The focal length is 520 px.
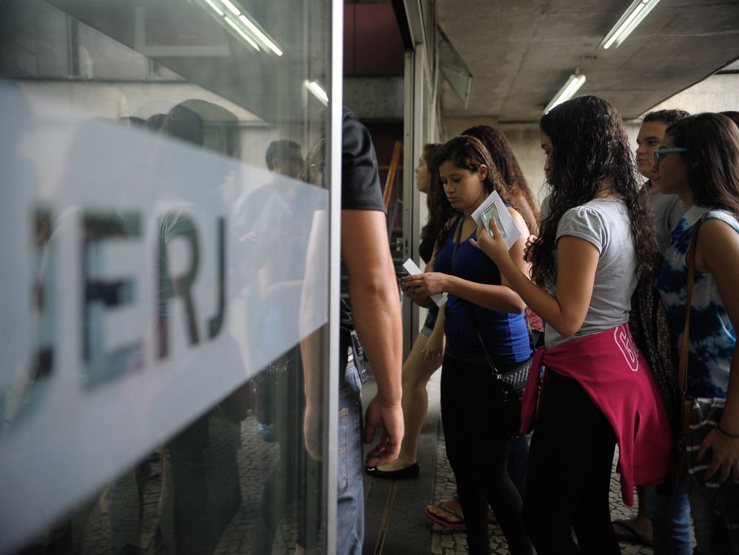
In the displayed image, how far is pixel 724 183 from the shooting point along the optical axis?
141 cm

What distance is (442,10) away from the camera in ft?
20.9

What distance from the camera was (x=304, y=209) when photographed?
0.86 m

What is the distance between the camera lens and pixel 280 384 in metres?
0.79

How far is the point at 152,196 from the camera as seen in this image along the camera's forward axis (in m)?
0.40

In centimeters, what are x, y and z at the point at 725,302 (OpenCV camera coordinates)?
(90, 6, 130)

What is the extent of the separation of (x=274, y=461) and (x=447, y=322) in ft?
3.81

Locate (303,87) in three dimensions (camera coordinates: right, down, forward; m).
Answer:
(-0.11, -0.31, 0.84)

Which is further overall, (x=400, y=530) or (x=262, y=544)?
(x=400, y=530)

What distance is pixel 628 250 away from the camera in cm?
134

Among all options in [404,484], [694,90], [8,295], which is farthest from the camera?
[694,90]

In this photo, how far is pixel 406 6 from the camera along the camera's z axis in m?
3.58

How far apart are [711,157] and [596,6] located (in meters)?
6.02

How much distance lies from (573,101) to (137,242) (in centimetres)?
141

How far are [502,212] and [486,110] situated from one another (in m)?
11.0

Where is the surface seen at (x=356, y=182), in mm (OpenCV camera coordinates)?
(-27, -193, 1063)

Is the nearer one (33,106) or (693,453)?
(33,106)

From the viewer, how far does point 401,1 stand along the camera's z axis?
353 centimetres

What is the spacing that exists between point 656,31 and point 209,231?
8.42m

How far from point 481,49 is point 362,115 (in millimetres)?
2269

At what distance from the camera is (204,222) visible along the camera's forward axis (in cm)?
50

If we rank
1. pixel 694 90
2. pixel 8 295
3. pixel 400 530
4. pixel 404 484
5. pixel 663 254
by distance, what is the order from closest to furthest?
1. pixel 8 295
2. pixel 663 254
3. pixel 400 530
4. pixel 404 484
5. pixel 694 90

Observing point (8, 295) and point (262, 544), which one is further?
point (262, 544)
